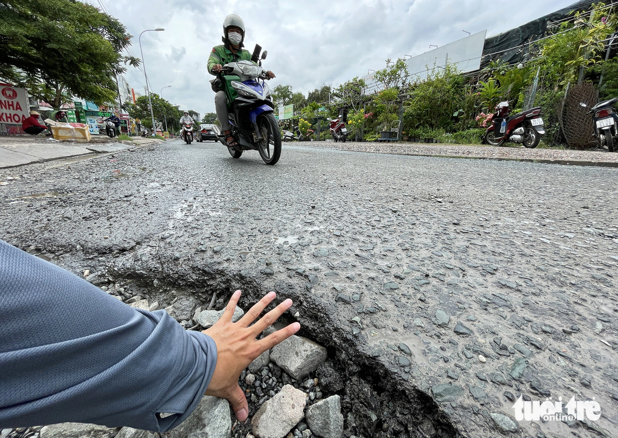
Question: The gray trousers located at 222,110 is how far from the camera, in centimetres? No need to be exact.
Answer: 411 cm

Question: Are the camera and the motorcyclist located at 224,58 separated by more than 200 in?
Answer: no

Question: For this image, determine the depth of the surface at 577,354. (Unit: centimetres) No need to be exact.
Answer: 122 cm

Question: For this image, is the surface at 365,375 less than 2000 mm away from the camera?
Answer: yes

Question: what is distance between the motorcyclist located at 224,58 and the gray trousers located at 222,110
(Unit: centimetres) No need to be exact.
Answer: 61 cm

